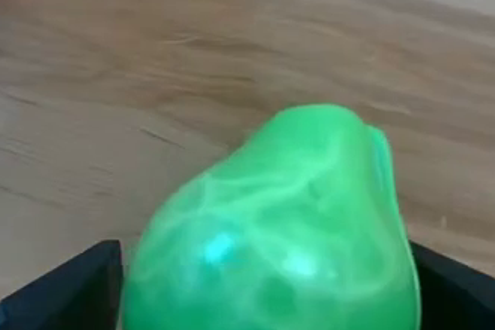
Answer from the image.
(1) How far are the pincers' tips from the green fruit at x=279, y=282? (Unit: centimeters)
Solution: 3.9 cm.
